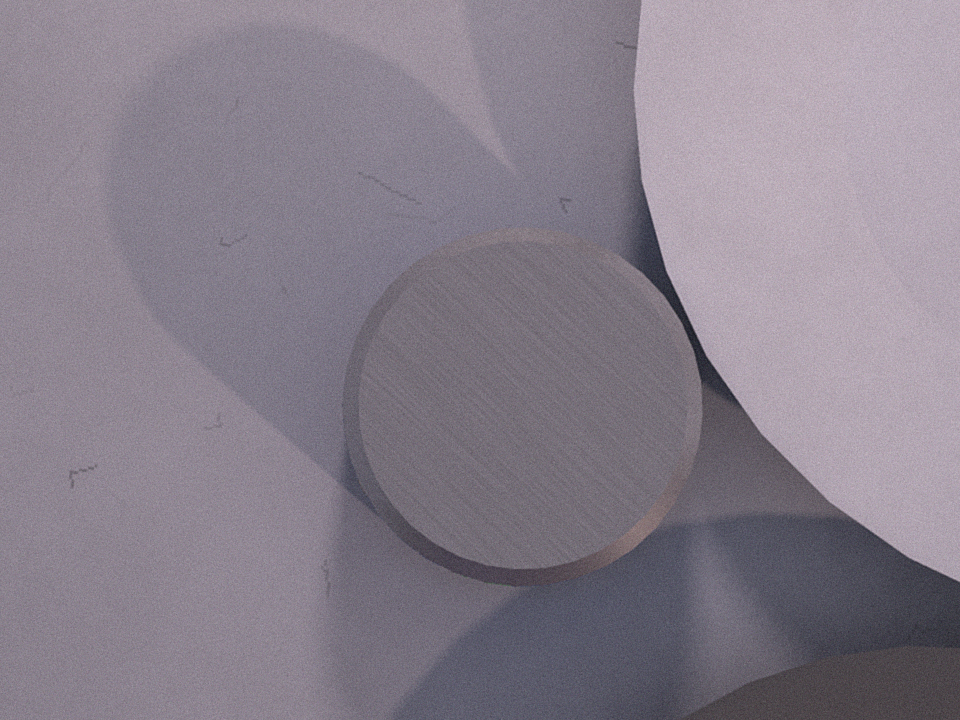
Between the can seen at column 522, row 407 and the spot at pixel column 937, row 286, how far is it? Roughly 11.5 cm.
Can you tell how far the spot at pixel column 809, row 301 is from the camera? Roughly 44.7 cm from the viewpoint.
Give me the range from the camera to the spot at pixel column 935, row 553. Roughly 42.8 cm.
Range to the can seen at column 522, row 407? The camera is 42.1 cm from the can seen at column 522, row 407.
